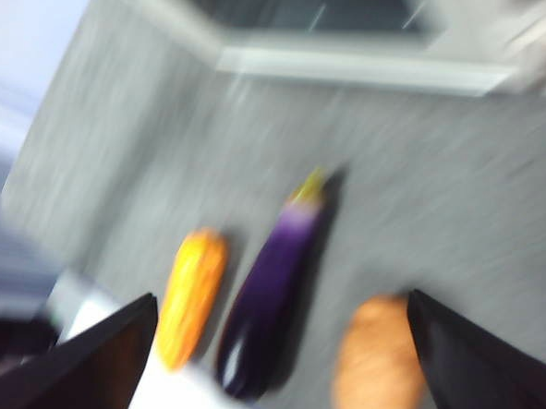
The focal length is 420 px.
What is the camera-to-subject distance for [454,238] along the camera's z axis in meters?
0.29

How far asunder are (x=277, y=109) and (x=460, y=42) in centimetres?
19.9

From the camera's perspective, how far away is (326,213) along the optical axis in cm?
36.3

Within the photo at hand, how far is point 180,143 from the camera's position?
0.50 m

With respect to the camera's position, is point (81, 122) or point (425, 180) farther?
point (81, 122)

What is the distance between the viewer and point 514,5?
21.2 cm

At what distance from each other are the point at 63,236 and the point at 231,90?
1.069 ft

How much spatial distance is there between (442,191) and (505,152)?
0.05 m

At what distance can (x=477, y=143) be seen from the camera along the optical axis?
0.30m

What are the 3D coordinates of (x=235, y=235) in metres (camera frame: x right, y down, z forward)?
(-0.038, 0.031, 0.414)

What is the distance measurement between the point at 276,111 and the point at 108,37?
416 mm

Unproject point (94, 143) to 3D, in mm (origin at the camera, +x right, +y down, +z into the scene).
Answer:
(-261, -89, 619)

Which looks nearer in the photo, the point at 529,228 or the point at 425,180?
the point at 529,228

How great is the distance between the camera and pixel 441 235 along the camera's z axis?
0.987 feet

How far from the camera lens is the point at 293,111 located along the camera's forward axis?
41.7cm

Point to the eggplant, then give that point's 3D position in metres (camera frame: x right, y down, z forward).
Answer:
(256,326), at (-0.013, 0.094, 0.323)

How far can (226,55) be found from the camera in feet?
1.39

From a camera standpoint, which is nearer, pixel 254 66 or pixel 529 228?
pixel 529 228
